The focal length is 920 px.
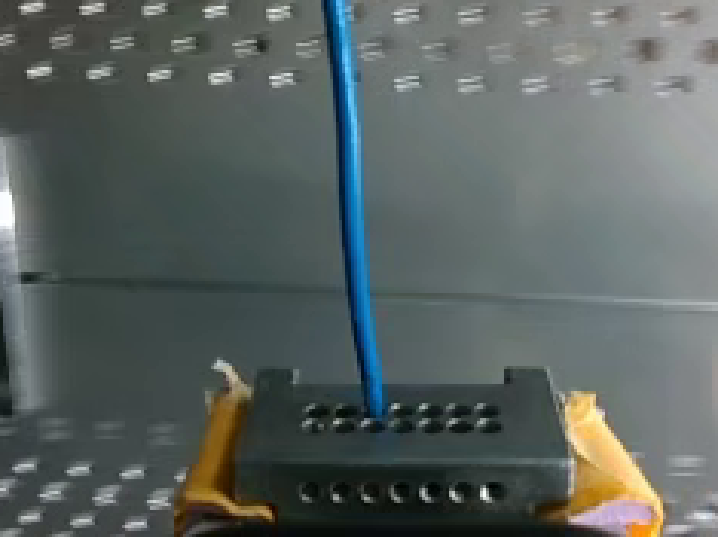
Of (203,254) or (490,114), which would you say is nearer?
(490,114)

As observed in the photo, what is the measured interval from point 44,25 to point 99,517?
0.566 ft

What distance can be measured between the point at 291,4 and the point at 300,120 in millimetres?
35

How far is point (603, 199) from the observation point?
0.289m

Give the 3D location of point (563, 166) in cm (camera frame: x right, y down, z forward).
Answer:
(6.4, -3.2, 28.9)

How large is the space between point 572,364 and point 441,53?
0.110 metres

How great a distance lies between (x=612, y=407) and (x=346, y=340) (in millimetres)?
92

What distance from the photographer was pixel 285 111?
29.6 cm

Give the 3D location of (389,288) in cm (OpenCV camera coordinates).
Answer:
(1.0, 0.7, 30.4)

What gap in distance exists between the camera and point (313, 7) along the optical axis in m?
0.289

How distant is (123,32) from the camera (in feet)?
0.976

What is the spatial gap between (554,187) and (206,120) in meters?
0.114

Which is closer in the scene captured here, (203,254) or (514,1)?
(514,1)

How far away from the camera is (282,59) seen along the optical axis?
0.962 ft

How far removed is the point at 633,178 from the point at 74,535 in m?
0.235

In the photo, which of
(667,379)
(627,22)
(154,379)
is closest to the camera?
(627,22)

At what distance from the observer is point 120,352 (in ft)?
1.057

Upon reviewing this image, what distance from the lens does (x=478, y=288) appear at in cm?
30.1

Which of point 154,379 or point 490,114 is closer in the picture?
point 490,114

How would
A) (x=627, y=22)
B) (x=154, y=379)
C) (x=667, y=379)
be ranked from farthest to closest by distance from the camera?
(x=154, y=379) > (x=667, y=379) > (x=627, y=22)

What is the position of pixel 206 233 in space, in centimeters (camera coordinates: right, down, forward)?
(-5.1, -1.2, 30.9)

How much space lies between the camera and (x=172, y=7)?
29.5cm

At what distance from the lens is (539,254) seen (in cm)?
29.5
